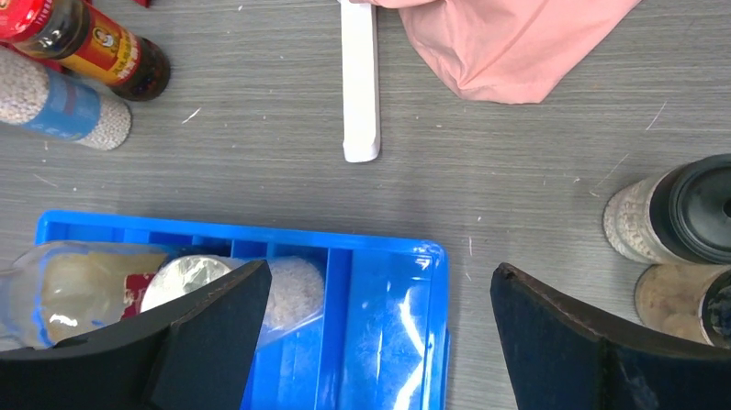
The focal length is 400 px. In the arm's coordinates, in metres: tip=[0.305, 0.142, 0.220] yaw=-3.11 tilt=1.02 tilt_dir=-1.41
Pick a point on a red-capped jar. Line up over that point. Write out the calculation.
Red-capped jar: at (55, 28)
Spot straight below the gripper: (428, 273)
Offset right in the picture ≈ -0.273 m
Offset up in the picture ≈ 0.189 m
Picture right, in the arm's axes = (cos(yaw), sin(yaw)) = (cos(-3.11), sin(-3.11)) = (-1.000, -0.032)
Picture up, in the arm's axes = (-sin(yaw), cos(yaw)) = (0.032, -1.000)
Move = offset right × picture right + offset up × picture up = -0.273 × (-1.000, -0.032) + 0.189 × (0.032, -1.000) = (0.279, -0.180) m
Goal = tip + move = (0.305, 0.142) + (0.279, -0.180) = (0.584, -0.038) m
Length of the move = √(0.279² + (-0.180)²) = 0.332 m
Lined up already (within 0.02 m)? 0.332 ≥ 0.02, so no
